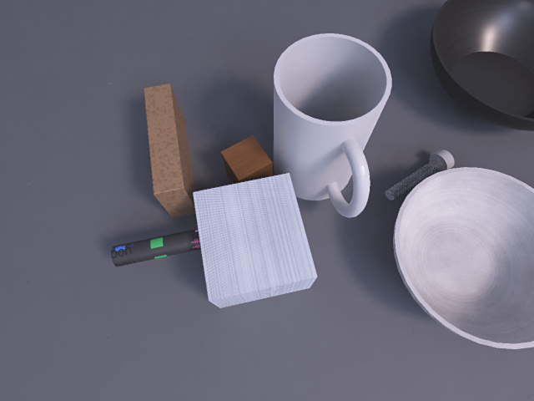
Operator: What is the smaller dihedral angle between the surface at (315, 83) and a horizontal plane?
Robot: 90°
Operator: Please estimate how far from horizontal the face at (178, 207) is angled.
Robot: 90°
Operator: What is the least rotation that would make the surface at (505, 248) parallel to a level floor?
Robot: 37°
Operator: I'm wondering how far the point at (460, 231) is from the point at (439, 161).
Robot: 62 millimeters
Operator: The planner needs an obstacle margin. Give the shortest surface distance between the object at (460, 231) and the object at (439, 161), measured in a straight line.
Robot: 17 millimeters
